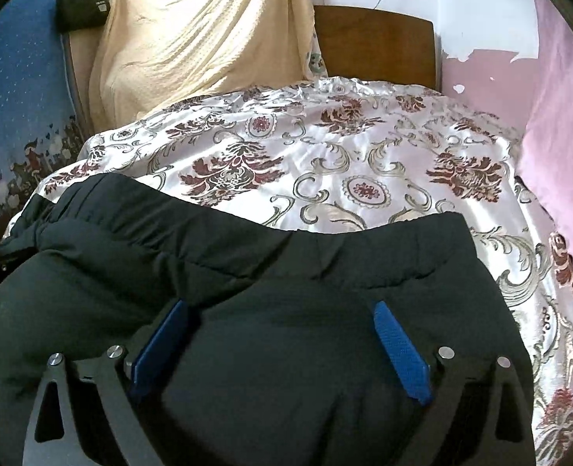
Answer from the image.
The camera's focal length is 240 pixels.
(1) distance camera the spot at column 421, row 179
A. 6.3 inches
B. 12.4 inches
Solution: B. 12.4 inches
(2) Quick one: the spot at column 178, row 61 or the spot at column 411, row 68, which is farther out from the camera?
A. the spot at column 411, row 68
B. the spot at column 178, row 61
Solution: A. the spot at column 411, row 68
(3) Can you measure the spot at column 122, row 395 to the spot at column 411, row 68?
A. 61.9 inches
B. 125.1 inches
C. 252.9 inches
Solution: A. 61.9 inches
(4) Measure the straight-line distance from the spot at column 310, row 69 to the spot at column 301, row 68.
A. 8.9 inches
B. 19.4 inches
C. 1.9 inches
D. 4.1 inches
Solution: C. 1.9 inches
